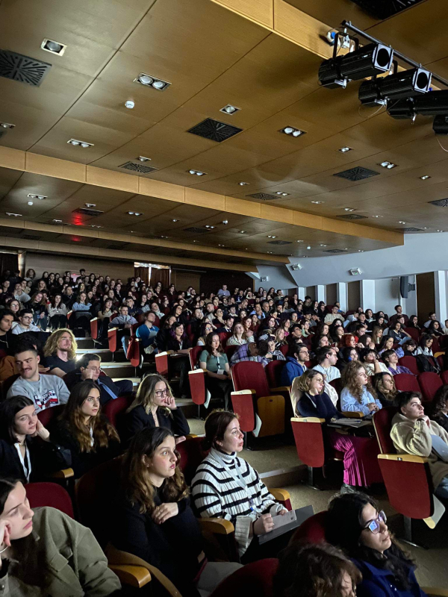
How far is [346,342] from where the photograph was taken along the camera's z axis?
6703 millimetres

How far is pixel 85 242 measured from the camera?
1093 centimetres

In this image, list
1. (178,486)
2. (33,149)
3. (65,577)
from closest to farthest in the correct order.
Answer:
(65,577) < (178,486) < (33,149)

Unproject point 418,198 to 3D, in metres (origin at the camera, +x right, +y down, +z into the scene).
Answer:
(3.06, -1.57, 6.95)

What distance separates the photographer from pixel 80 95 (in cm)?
389

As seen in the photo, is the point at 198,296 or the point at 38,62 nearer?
the point at 38,62

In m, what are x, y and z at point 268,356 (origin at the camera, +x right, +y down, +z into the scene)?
(0.49, 0.64, 4.86)

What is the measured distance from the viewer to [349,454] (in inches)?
112

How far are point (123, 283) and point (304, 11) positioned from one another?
11191 millimetres

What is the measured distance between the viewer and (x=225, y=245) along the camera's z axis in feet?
37.0

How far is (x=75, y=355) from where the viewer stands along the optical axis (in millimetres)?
3742

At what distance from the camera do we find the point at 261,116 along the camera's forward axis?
13.7 feet

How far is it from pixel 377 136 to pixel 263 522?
409cm

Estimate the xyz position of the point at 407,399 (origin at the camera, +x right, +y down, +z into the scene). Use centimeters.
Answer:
(112, 62, 271)

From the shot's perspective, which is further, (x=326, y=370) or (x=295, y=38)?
(x=326, y=370)

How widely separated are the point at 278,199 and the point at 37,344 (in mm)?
5046

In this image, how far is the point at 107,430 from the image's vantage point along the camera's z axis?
2.34 m

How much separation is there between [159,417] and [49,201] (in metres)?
5.64

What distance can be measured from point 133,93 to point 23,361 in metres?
2.44

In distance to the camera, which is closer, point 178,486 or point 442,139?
point 178,486

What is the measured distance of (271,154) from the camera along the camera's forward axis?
17.0 ft

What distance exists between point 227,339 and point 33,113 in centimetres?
333

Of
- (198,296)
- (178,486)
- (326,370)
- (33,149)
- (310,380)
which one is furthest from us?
(198,296)
